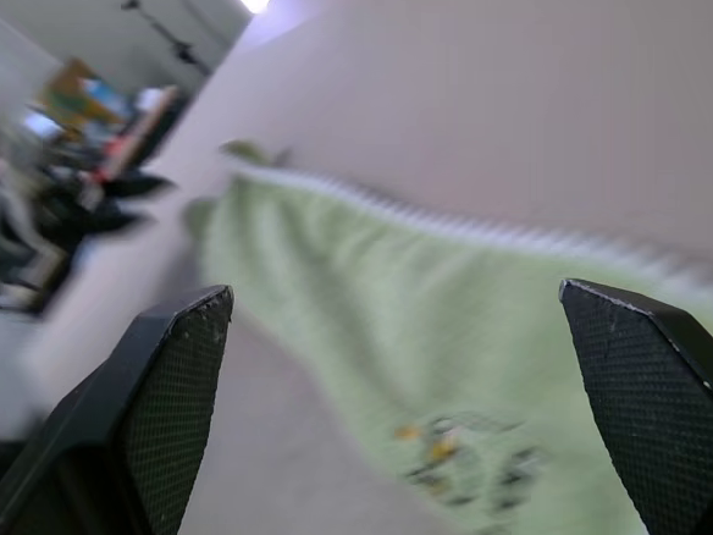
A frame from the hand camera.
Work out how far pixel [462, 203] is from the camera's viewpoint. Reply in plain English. Pixel [462, 203] is at a depth of 25.9 centimetres.
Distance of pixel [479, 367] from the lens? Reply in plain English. From where the picture was taken, pixel [479, 367] is about 19.7 centimetres away.
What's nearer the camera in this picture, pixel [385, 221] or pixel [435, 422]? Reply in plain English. Between pixel [385, 221] and pixel [435, 422], the one that comes first in depth is pixel [435, 422].
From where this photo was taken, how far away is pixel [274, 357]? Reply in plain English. The distance from the camera to pixel [274, 357] is 29.8 centimetres.
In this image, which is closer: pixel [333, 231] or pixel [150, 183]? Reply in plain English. In this photo, of pixel [333, 231] and pixel [150, 183], the one closer to the camera is pixel [333, 231].
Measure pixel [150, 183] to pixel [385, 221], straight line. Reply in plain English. The estimated distance from pixel [385, 221] to pixel [150, 183] is 27.9 centimetres.
